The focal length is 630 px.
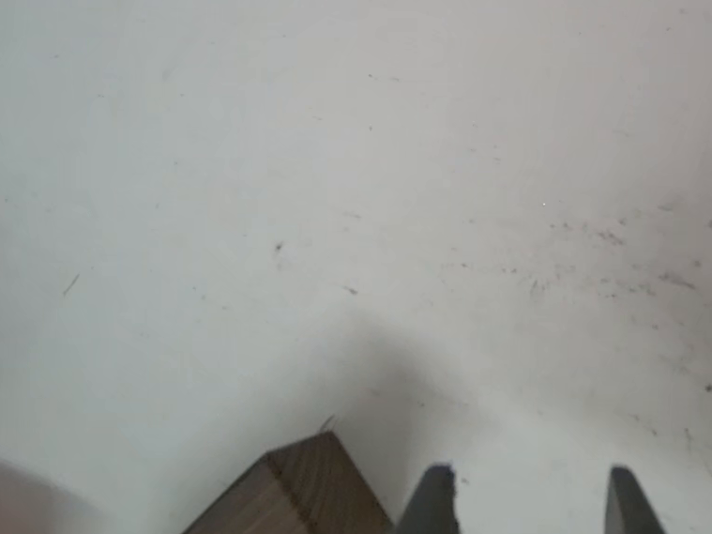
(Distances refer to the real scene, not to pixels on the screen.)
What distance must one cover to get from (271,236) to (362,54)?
0.051 metres

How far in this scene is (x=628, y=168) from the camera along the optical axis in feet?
0.466

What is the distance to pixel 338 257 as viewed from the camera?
16.8cm

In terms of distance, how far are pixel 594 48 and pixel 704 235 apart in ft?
0.171

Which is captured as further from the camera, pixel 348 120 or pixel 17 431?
pixel 17 431

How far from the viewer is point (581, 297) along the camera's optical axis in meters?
0.144

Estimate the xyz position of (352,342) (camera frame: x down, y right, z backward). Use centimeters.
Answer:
(1.6, 0.1, -16.4)

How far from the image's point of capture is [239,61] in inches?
7.33

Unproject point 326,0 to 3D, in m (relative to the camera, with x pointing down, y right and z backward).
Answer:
(-0.071, -0.008, -0.179)

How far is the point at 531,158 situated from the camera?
151mm

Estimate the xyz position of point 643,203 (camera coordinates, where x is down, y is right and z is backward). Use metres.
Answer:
(-0.013, 0.068, -0.140)

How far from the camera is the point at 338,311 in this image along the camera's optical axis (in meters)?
0.166

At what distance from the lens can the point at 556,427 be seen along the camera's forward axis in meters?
0.144

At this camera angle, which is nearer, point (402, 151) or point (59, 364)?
point (402, 151)

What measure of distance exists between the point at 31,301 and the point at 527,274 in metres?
0.133

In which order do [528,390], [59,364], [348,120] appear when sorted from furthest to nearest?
[59,364]
[348,120]
[528,390]

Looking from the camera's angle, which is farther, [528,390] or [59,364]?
[59,364]

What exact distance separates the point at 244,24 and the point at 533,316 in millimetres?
113

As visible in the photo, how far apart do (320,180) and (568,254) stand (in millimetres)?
67

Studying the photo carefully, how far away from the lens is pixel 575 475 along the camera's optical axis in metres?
0.141

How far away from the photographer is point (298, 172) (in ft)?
0.573

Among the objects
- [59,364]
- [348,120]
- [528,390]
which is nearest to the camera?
[528,390]
